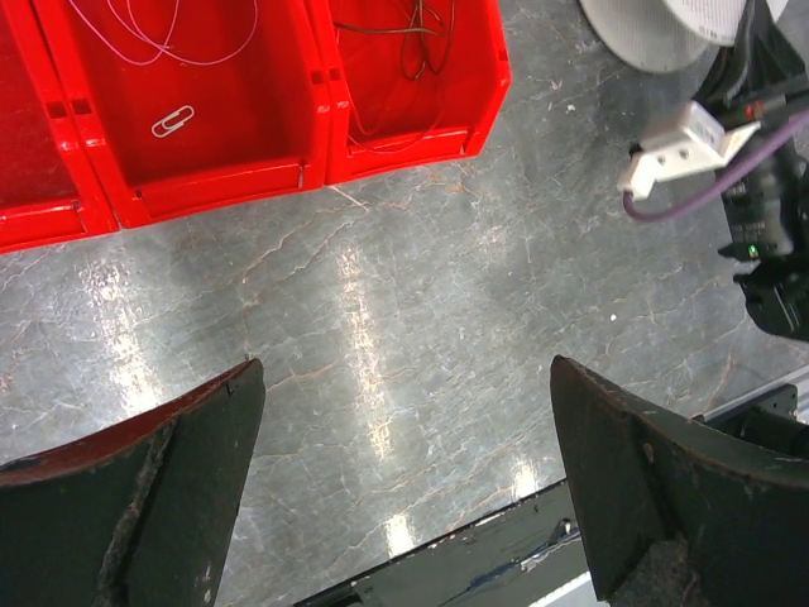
Query: Would nudging the white perforated spool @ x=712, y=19 leftward in the camera's view give it more room from the paper clip?
Result: no
Query: If this photo were flipped upside down, would the paper clip appear below the white perforated spool?
Result: no
Query: Tapping the paper clip on its left side as the camera sees it: will that move the paper clip away from the white perforated spool?
Result: no
Query: After mirroring the image left-to-right, which would appear higher, the white perforated spool or the paper clip?
Result: the white perforated spool
